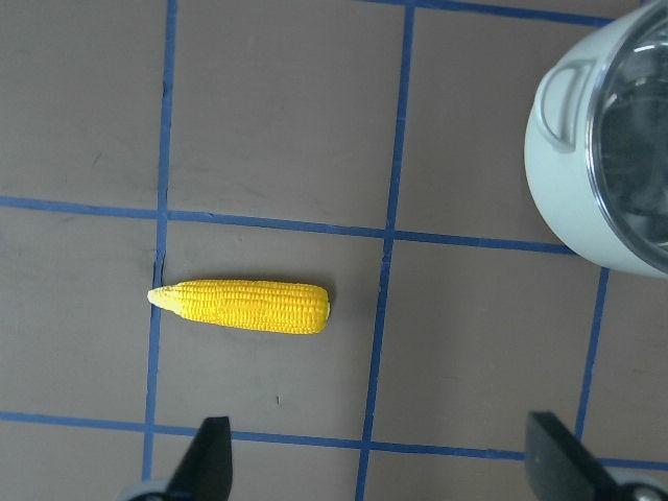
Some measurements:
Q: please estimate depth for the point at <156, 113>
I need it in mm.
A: 494 millimetres
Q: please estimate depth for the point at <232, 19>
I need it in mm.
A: 486 millimetres
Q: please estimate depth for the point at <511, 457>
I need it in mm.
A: 549 millimetres
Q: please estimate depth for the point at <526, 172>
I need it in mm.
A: 512 millimetres
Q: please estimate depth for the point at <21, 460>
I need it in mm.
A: 531 millimetres
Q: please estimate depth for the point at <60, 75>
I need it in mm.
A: 486 millimetres
